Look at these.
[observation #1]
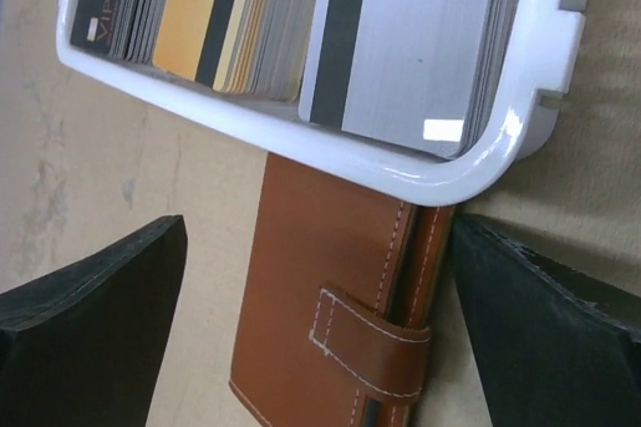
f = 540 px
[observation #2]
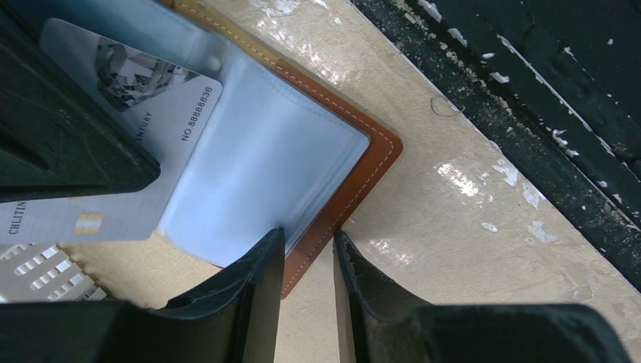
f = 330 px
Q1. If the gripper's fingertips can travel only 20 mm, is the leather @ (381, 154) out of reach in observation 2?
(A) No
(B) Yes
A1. B

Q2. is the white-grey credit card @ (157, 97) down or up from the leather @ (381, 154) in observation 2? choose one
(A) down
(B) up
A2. B

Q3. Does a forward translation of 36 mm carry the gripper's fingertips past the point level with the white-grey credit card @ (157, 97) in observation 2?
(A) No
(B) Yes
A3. B

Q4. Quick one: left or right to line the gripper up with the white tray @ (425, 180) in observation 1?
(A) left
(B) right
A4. B

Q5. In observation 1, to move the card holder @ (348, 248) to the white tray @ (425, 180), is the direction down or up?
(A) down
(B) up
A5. B

